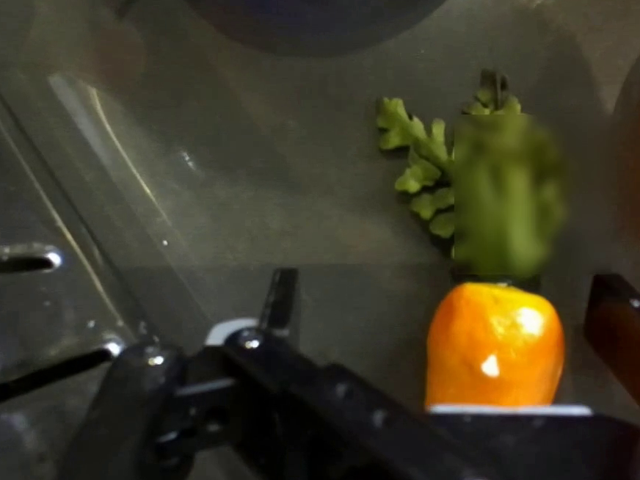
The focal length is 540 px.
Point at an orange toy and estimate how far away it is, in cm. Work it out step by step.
Position in the image: (495, 332)
Edges: (427, 345), (564, 345)
Size in the image = 564 - 427 = 137 px
Actual size ≈ 4.0 cm
Distance = focal length × actual size / size in the image = 540 × 4.0 / 137 = 15.8 cm
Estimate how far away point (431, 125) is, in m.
0.195
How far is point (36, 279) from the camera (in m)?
0.156
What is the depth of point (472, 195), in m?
0.175
